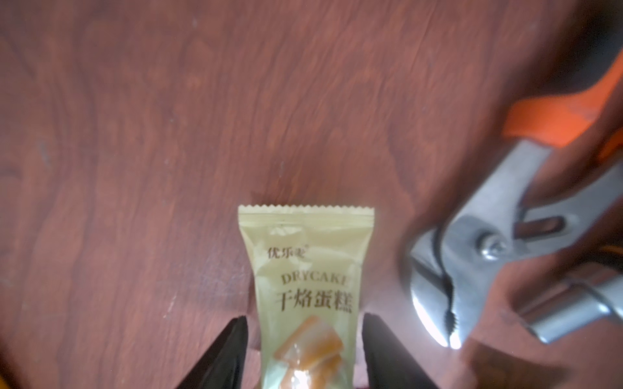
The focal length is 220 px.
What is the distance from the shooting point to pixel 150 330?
0.10 meters

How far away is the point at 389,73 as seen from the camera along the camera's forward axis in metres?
0.09

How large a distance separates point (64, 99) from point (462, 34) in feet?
0.52

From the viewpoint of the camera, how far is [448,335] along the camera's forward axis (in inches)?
3.67

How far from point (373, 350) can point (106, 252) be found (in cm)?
12.1

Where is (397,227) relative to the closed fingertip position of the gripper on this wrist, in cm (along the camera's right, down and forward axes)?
(3.9, -3.8, 0.1)

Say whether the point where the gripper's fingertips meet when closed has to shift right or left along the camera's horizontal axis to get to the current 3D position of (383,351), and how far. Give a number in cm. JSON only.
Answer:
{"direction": "right", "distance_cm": 2.5}

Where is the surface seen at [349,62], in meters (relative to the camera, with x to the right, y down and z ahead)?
(0.016, -0.050, 0.085)

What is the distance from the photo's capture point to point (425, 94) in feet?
0.28

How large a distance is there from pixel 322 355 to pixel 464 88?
0.11 metres

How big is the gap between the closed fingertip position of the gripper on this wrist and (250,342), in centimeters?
3.4

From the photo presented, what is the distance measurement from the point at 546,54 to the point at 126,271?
0.641 feet

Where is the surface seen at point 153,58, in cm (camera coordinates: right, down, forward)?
(-6.0, -5.1, 8.5)

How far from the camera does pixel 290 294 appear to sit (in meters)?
0.08

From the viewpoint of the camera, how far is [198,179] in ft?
0.30

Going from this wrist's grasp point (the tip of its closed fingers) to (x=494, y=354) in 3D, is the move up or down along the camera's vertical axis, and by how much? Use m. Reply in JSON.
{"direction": "down", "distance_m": 0.022}

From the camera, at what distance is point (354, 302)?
0.281 feet

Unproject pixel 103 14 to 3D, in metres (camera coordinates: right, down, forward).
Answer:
(-0.077, -0.065, 0.082)

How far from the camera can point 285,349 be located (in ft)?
0.27

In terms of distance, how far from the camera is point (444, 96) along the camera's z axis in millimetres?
87

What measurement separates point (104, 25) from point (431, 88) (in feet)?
0.42

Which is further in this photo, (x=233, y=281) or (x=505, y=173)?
(x=233, y=281)

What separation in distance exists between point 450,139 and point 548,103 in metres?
0.03
